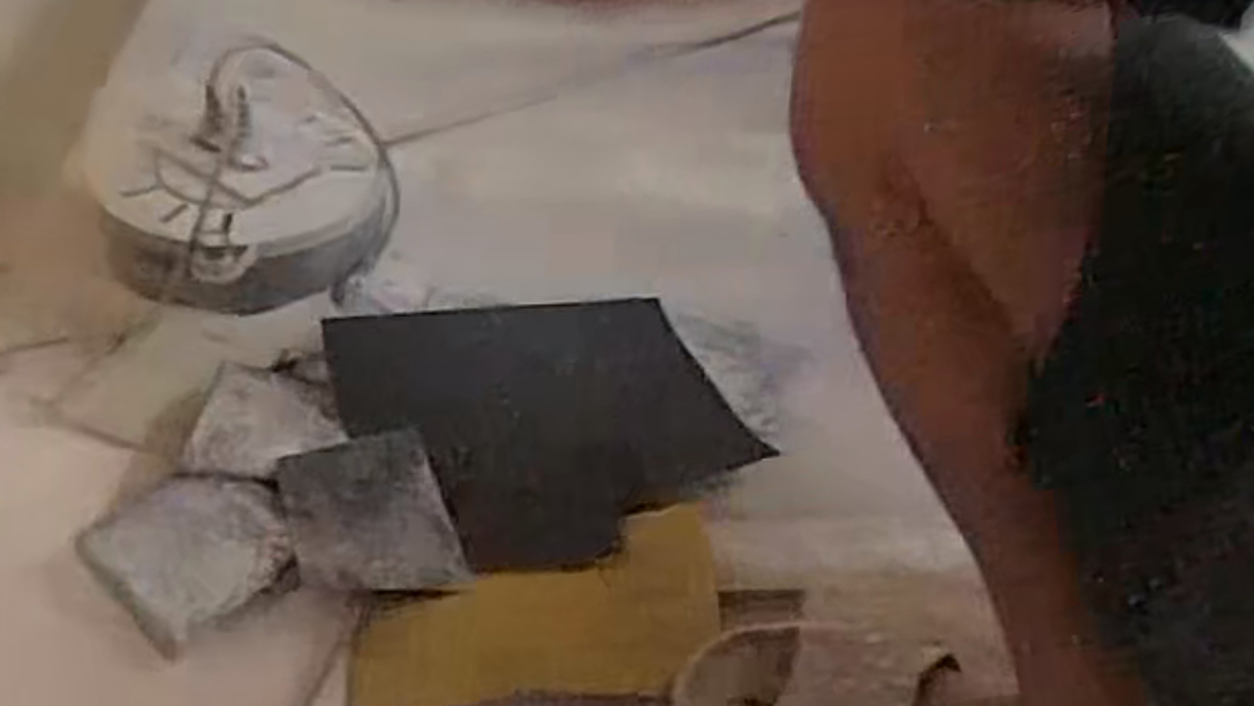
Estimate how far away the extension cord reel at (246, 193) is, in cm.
103.5
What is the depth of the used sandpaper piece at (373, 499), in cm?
82.4
